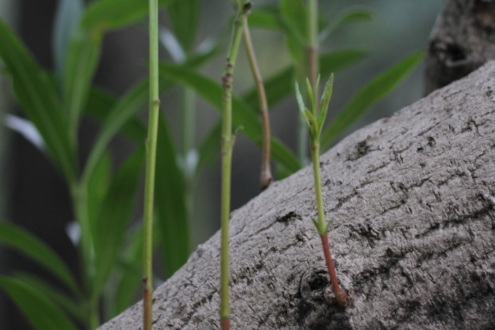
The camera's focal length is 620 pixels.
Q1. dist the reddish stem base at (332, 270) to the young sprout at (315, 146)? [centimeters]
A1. 5.5

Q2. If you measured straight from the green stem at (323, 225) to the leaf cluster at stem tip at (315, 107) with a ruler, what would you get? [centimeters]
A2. 5.3

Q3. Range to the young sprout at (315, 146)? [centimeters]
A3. 26.2

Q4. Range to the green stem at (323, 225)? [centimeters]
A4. 25.9

